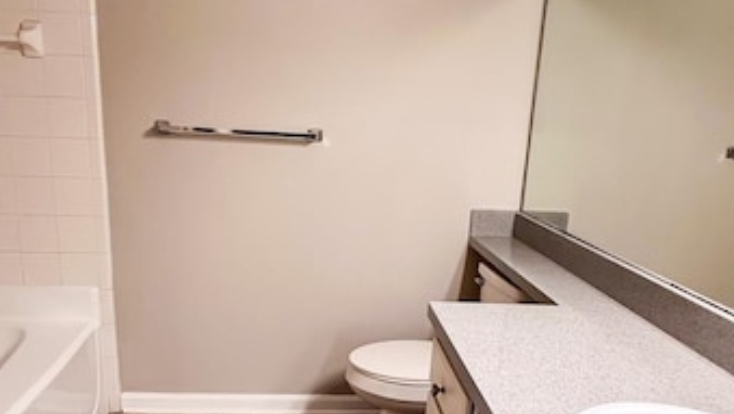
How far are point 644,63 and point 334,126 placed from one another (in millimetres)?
1048

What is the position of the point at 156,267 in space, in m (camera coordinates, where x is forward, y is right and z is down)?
(2.31, -0.83, 0.24)

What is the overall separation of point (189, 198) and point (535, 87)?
1.38m

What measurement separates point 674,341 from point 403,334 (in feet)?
4.14

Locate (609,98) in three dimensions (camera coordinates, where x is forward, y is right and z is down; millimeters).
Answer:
(2033, 790, -343)

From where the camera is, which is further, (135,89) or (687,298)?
(135,89)

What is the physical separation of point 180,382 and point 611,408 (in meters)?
1.91

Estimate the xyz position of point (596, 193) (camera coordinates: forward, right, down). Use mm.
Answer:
(2021, 758, -34)

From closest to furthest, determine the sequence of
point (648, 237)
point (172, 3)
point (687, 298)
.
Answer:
point (687, 298)
point (648, 237)
point (172, 3)

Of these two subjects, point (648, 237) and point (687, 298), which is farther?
point (648, 237)

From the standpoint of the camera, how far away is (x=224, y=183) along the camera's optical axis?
229cm

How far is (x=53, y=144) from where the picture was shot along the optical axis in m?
2.17

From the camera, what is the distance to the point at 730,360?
3.86 feet

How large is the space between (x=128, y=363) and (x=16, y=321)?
45 cm

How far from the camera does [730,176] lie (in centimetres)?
154

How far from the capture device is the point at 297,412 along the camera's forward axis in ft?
8.04

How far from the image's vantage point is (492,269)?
2167 mm

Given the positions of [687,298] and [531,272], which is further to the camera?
[531,272]

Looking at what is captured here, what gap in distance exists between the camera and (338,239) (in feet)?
7.76

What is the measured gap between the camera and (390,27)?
227 centimetres

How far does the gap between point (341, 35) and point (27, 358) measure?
5.08 ft

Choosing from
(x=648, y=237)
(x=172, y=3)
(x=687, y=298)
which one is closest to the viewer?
(x=687, y=298)

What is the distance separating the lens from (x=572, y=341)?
1.30 metres
